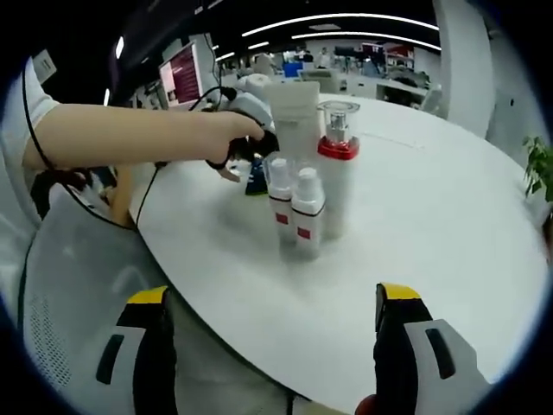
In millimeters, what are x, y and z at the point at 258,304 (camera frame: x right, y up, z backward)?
(-17, -112, -192)

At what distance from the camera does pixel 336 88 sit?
1611mm

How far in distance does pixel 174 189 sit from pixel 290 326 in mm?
408

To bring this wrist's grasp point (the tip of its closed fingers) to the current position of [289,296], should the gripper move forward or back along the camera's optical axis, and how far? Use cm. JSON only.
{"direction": "forward", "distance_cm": 6.6}

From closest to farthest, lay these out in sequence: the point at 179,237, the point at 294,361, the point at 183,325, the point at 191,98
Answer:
1. the point at 294,361
2. the point at 183,325
3. the point at 179,237
4. the point at 191,98

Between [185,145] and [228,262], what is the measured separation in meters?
0.16

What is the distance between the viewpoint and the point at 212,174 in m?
0.43

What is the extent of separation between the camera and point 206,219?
313 millimetres

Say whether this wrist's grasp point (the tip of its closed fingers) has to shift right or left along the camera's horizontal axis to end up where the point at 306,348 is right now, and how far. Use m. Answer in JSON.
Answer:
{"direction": "right", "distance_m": 0.023}

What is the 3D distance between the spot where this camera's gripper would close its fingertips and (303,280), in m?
0.09

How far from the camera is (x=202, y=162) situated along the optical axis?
491 millimetres

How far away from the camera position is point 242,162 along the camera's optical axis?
437 mm

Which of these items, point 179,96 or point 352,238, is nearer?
point 352,238

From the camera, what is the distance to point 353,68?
11.666 feet

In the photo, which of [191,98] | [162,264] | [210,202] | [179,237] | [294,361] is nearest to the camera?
[294,361]

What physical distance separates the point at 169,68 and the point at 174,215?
63.6 cm

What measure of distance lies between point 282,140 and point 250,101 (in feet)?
0.26

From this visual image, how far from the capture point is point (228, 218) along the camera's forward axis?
1.001ft

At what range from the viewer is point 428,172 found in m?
0.30

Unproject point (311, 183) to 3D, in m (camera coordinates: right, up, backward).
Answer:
(0.033, 0.021, -0.154)

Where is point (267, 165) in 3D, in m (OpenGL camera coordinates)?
(-0.006, 0.043, -0.178)

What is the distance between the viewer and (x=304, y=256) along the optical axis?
0.23 m

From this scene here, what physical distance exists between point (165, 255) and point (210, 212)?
0.379 feet

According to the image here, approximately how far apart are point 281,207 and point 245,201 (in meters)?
0.15

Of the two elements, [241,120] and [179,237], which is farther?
[179,237]

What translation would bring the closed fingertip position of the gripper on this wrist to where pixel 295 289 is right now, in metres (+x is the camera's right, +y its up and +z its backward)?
(0.015, -0.039, -0.071)

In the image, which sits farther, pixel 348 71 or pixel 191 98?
pixel 348 71
